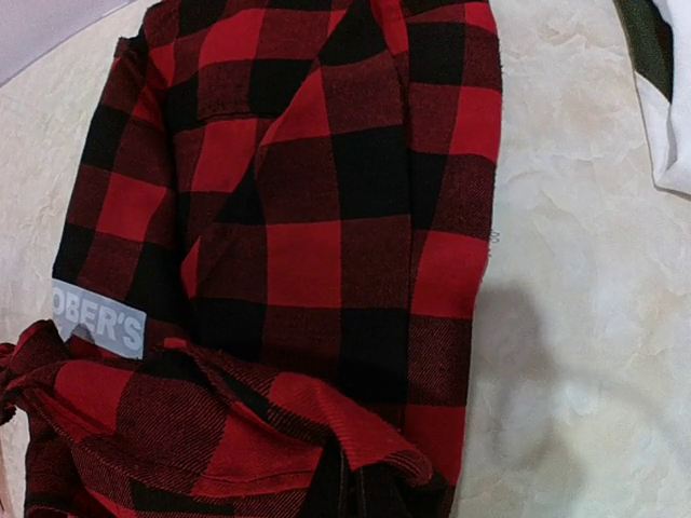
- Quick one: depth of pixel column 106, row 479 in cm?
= 10.2
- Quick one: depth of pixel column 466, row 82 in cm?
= 15.7
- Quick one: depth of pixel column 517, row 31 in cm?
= 16.1
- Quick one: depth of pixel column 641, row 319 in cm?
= 13.1
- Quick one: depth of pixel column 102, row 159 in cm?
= 17.4
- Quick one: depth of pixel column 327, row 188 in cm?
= 16.0
